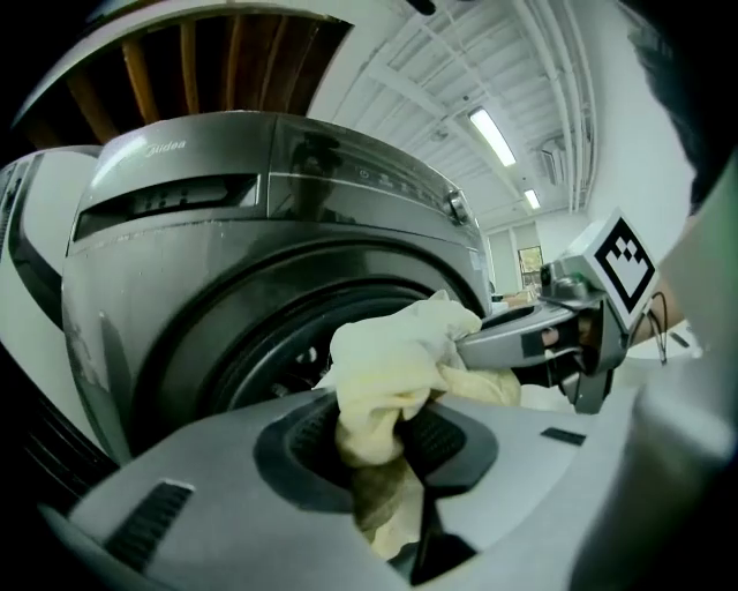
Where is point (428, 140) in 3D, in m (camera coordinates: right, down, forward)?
(0.763, -2.041, 1.722)

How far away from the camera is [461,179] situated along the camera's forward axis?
256.6cm

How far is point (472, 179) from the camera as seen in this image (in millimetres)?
2540

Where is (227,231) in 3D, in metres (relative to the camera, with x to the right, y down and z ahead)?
(-0.087, -0.041, 0.086)

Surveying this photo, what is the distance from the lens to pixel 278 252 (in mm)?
102

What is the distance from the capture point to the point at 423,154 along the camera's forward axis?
1994 mm

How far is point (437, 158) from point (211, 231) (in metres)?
3.05

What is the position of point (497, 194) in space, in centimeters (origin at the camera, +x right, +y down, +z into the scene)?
(277.7, -225.6, 293.6)

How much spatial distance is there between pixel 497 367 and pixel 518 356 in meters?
0.02

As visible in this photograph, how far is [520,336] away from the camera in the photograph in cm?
10.0

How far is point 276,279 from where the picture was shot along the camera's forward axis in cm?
10.2

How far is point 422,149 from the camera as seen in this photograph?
74.85 inches

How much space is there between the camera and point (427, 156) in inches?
80.45

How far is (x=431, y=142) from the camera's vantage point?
1759 mm
